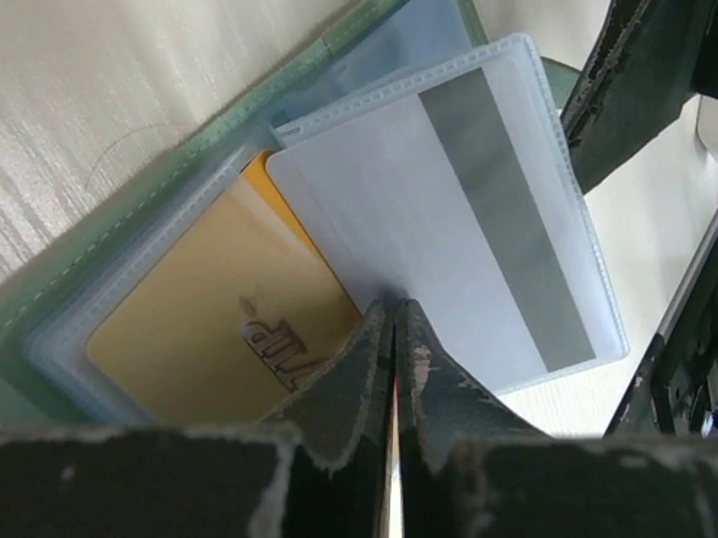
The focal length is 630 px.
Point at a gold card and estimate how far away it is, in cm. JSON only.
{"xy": [237, 316], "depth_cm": 12.1}
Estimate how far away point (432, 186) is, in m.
0.130
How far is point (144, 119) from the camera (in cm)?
11.8
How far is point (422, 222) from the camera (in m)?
0.134
